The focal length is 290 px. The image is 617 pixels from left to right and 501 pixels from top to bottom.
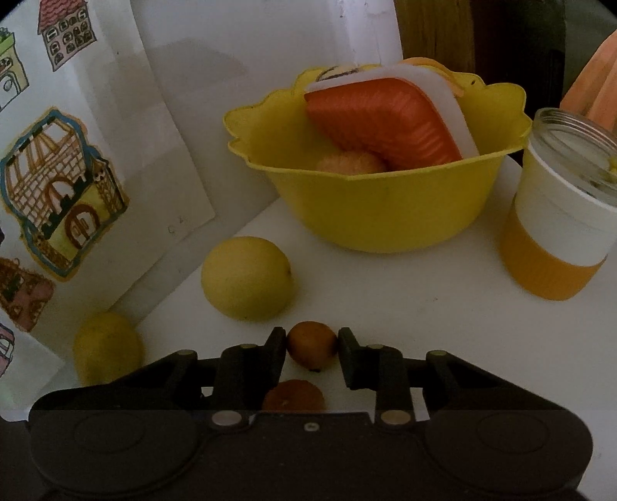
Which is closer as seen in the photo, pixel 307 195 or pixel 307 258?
pixel 307 195

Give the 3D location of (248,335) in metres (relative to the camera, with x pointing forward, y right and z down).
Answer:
(0.191, -0.043, 0.048)

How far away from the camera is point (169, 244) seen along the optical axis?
0.215 meters

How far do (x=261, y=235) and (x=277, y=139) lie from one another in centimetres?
8.5

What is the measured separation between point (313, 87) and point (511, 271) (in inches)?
8.30

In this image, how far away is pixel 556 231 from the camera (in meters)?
0.113

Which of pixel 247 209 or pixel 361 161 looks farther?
pixel 247 209

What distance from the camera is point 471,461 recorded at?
0.126ft

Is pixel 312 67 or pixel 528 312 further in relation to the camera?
pixel 312 67

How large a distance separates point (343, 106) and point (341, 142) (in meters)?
0.043

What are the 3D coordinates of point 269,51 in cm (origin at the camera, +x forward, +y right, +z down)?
(20.2, -3.8, -19.1)

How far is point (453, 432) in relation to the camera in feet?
0.153

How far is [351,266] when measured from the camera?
207mm

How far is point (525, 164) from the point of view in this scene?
12.3cm

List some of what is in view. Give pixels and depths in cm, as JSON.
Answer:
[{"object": "white counter", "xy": [405, 293], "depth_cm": 18.3}, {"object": "small orange fruit", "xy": [311, 350], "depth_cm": 14.4}, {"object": "yellow bowl", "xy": [386, 208], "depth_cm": 13.8}]

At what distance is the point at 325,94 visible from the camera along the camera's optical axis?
18.5cm

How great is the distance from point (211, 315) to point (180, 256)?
60 millimetres

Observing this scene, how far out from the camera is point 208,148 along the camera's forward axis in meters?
0.207
